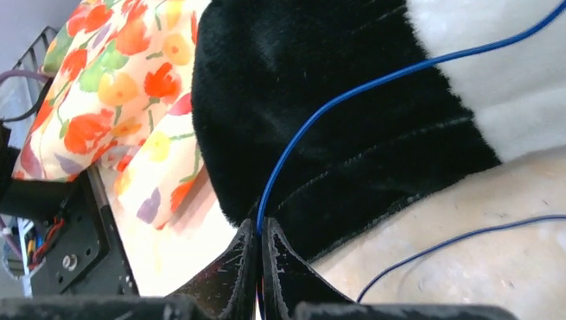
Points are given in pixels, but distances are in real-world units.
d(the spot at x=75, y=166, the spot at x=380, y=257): 25.4cm
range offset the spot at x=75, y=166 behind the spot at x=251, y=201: 9.1cm
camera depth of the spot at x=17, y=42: 54.2cm
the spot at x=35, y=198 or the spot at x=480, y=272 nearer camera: the spot at x=480, y=272
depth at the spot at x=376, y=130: 17.2cm
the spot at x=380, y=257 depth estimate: 21.0cm
